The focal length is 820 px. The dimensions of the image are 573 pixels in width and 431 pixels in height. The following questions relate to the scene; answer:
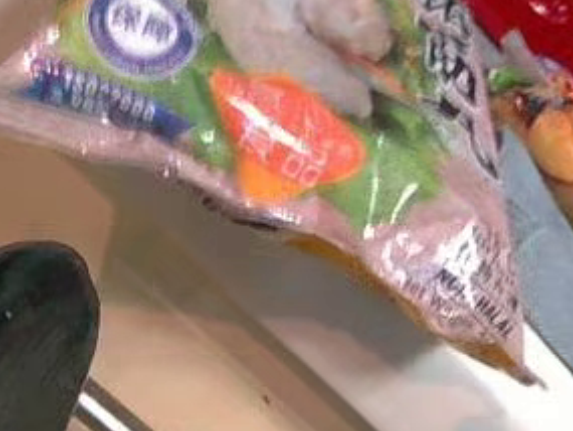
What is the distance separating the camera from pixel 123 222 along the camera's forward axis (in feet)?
0.75

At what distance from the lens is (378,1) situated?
241 mm

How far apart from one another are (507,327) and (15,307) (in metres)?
0.14

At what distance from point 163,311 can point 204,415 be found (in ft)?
0.14

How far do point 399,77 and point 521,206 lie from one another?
0.11m

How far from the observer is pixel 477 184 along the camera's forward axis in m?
0.21

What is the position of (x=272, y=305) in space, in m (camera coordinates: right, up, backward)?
(-0.004, -0.024, -0.221)

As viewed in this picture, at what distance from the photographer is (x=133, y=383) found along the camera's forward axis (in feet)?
0.85

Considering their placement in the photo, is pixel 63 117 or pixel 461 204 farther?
pixel 461 204

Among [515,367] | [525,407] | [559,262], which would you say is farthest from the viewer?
[559,262]

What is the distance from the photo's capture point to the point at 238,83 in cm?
16.6

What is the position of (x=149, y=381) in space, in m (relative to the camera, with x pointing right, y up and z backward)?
(-0.043, -0.052, -0.258)

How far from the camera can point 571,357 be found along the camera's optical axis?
0.27 meters

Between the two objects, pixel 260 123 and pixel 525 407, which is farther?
pixel 525 407

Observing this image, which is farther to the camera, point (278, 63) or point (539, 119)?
point (539, 119)

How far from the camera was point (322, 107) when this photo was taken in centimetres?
17.9

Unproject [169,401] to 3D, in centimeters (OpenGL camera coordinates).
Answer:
(-3.7, -5.9, -26.1)

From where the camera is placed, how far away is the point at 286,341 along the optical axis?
0.744ft

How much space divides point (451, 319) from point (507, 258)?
0.113ft

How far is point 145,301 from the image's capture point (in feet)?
0.79

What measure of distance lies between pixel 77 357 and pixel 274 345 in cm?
14.5

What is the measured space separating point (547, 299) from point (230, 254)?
0.12 meters

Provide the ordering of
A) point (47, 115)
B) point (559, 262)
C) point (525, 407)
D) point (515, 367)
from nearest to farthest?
point (47, 115) → point (515, 367) → point (525, 407) → point (559, 262)
